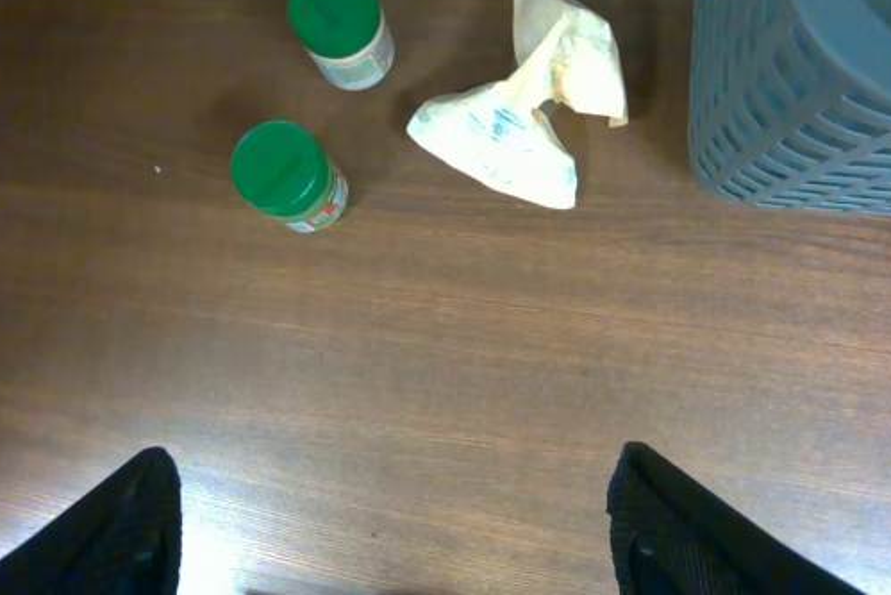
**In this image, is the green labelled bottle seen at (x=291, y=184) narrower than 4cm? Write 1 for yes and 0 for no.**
0

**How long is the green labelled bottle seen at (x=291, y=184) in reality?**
9.6cm

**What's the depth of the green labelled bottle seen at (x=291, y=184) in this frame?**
41.0cm

